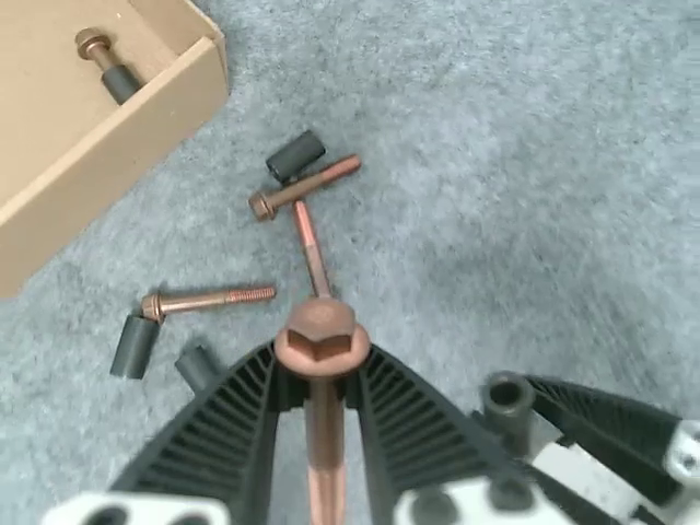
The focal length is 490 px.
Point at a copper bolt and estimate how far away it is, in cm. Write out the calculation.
Pixel: (264, 205)
Edges: (253, 211), (359, 158)
Size in pixels = sqrt((359 - 253)^2 + (211 - 158)^2) = 119 px
True size: about 7.6 cm
Distance from the camera = focal length * true size / size in pixels = 490 * 7.6 / 119 = 31.3 cm
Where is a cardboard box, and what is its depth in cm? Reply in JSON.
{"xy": [77, 148], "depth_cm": 23.3}
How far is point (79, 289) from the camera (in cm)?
29.0
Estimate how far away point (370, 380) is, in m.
0.106
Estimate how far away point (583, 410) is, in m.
0.182
